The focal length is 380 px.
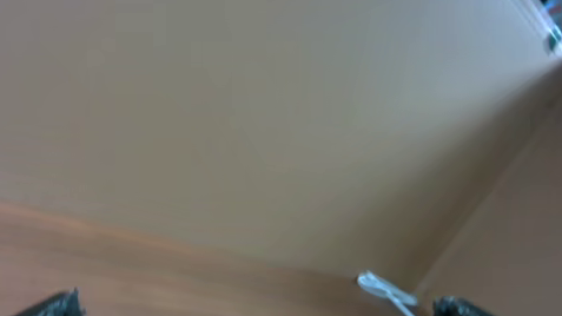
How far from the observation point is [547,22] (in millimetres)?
894

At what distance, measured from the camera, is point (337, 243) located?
2.946ft

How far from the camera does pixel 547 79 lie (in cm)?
98.0

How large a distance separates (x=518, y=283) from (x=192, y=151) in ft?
2.583

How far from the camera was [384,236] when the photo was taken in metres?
0.955

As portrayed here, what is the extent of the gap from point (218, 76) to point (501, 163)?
2.621 feet

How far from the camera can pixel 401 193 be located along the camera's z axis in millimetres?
919

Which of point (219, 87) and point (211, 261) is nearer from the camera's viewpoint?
point (219, 87)

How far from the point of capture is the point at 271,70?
2.184 ft

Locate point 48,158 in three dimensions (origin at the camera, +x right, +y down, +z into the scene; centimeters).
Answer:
(-35.4, 0.1, 56.6)

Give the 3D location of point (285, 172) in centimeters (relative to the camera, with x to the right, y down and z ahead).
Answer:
(0.9, 3.0, 75.8)

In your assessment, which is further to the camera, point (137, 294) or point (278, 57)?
point (278, 57)

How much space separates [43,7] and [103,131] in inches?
7.20

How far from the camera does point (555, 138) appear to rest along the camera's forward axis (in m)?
0.956

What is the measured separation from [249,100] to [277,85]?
0.188 ft

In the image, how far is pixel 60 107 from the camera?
548mm

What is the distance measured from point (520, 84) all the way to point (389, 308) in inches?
25.49

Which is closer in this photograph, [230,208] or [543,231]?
[230,208]

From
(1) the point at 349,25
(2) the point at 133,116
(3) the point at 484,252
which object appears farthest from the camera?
(3) the point at 484,252

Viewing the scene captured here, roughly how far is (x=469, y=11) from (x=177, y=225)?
71.9 centimetres

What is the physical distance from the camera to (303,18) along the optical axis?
656 millimetres

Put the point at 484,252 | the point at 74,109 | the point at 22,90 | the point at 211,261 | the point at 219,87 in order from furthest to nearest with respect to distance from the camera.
1. the point at 484,252
2. the point at 211,261
3. the point at 219,87
4. the point at 74,109
5. the point at 22,90

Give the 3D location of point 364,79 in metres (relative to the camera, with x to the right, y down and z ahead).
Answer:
(0.161, -0.150, 0.753)
